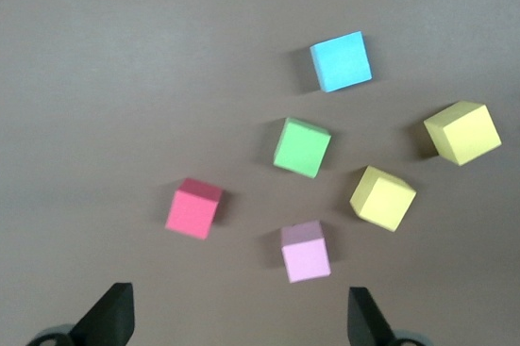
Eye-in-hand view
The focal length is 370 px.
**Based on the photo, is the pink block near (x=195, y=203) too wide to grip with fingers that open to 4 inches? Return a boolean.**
False

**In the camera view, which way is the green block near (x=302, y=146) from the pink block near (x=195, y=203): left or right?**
Right

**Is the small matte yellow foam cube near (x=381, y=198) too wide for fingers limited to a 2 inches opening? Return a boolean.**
True

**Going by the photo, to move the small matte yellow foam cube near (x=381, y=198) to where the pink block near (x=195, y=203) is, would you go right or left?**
Left

